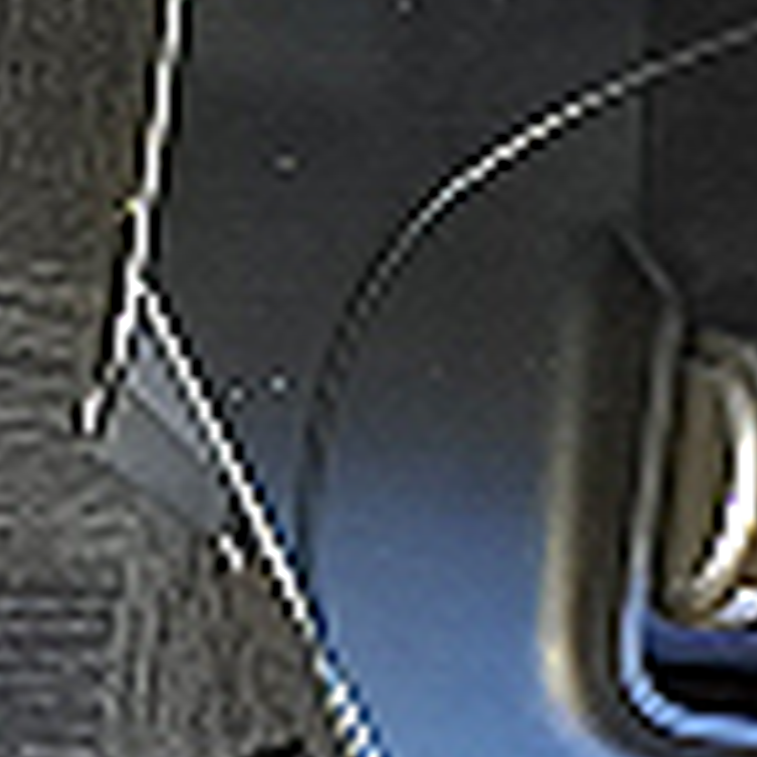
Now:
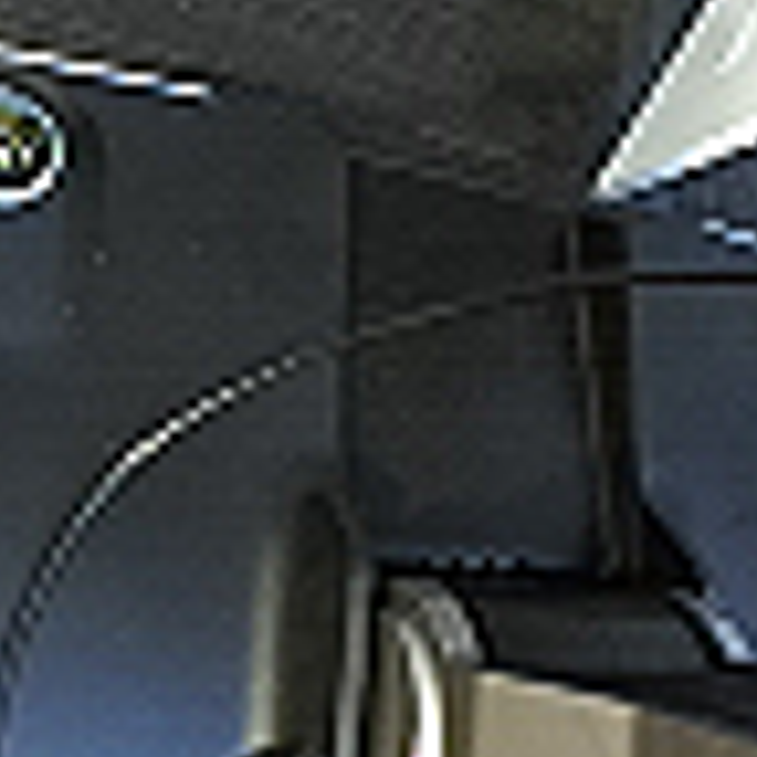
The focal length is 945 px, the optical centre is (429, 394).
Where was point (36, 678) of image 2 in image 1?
[357, 401]
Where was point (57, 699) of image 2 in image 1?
[375, 423]
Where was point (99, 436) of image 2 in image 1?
[412, 176]
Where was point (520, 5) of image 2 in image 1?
out of view
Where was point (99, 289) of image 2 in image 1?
[410, 34]
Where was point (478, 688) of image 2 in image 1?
out of view
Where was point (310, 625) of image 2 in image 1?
[613, 375]
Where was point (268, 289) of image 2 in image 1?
[572, 41]
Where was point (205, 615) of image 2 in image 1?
[508, 359]
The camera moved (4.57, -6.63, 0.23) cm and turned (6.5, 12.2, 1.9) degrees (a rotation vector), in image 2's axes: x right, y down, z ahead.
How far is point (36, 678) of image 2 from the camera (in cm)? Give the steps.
In image 1: (357, 401)
Lens distortion: small
Without the rotation = (357, 401) rotated by (-6.5, -12.2, -1.9) degrees = (149, 518)
Parallax in y = 518 - 678 = -160 px
Pixels from centre = 518 - 394 = 124 px
Depth = (focal length × move down - pixels from centre × move ahead) / parallax = (945 × (-6.63) - 124 × 0.23) / (-160) = (-6265.35 - 28.52) / (-160) = -6293.87 / (-160) = 39.3 cm
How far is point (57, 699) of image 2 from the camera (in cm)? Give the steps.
In image 1: (375, 423)
Lens distortion: small
Without the rotation = (375, 423) rotated by (-6.5, -12.2, -1.9) degrees = (169, 540)
Parallax in y = 540 - 699 = -159 px
Pixels from centre = 540 - 394 = 146 px
Depth = (focal length × move down - pixels from centre × move ahead) / parallax = (945 × (-6.63) - 146 × 0.23) / (-159) = (-6265.35 - 33.58) / (-159) = -6298.93 / (-159) = 39.6 cm
